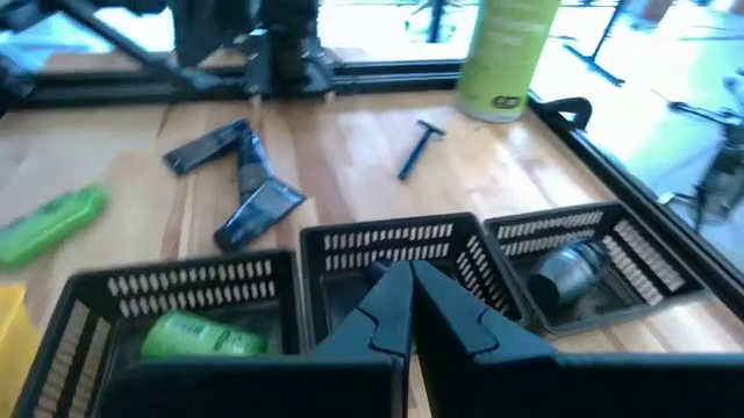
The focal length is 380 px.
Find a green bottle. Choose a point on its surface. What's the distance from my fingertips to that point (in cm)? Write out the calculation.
Where the fingertips would meet: at (416, 274), depth ≈ 10.9 cm
Green bottle: at (37, 231), depth ≈ 32.0 cm
Forward = object depth - fingertip depth = 32.0 - 10.9 = 21.1 cm
Right of the fingertips ≈ -30.4 cm
Down from the fingertips ≈ 0.0 cm
Total distance = √(forward² + right² + down²) = √(21.1² + (-30.4)² + 0.0²) = 37.0 cm
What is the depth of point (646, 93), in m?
2.60
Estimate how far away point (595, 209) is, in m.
0.36
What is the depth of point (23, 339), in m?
0.24
